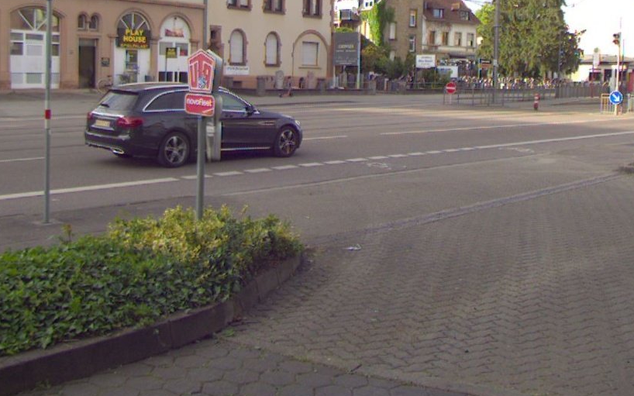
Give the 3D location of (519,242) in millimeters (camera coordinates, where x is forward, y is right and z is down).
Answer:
(7861, 2042, 422)

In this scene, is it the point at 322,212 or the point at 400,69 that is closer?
the point at 322,212

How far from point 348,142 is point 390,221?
9023 millimetres

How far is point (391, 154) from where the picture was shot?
1623 cm

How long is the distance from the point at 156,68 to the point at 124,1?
13.6ft

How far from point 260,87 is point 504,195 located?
112 feet

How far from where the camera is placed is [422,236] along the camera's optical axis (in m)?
8.06

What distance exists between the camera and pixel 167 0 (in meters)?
41.5

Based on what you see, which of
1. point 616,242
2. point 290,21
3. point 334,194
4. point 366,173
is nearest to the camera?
point 616,242

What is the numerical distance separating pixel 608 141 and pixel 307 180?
10.3 metres

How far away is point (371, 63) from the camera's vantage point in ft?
211

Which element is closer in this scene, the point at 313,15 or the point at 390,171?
the point at 390,171

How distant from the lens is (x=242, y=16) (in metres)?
46.3

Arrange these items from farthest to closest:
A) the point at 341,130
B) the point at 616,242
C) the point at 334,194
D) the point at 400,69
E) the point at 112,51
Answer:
the point at 400,69, the point at 112,51, the point at 341,130, the point at 334,194, the point at 616,242

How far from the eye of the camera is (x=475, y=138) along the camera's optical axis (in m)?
20.0

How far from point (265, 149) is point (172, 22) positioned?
28510mm

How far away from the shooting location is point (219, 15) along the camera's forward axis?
4476 centimetres

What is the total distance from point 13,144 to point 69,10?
23.8 meters

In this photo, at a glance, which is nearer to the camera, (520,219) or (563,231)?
(563,231)

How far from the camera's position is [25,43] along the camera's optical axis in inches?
1410

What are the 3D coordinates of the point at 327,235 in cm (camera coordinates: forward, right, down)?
(831, 11, 38)

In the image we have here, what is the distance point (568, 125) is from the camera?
83.8ft

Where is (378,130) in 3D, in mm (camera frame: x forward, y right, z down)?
(21282, 1705, -1831)
